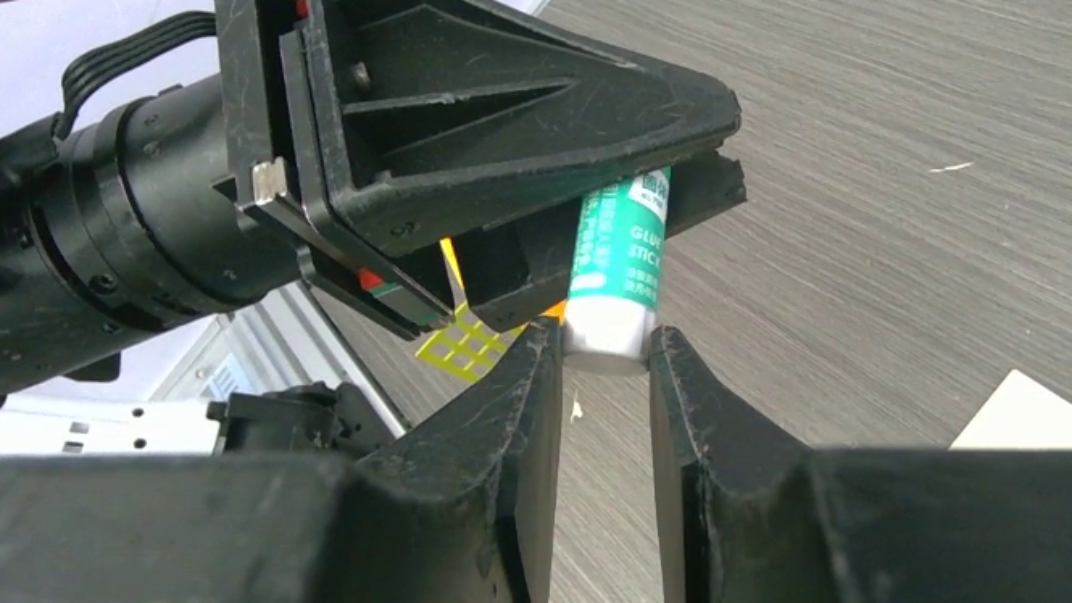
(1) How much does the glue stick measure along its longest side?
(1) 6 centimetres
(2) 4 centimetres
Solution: 2
